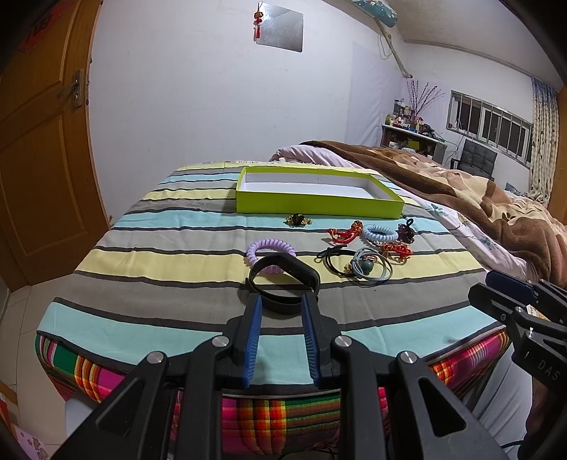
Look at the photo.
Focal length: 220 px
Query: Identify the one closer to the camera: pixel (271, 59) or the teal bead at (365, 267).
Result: the teal bead at (365, 267)
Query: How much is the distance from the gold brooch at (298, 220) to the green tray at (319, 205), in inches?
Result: 2 in
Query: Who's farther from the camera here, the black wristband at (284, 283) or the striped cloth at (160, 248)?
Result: the striped cloth
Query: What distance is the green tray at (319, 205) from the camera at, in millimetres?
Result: 321 mm
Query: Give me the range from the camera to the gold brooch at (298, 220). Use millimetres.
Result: 298 mm
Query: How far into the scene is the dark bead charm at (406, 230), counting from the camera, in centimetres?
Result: 28 cm
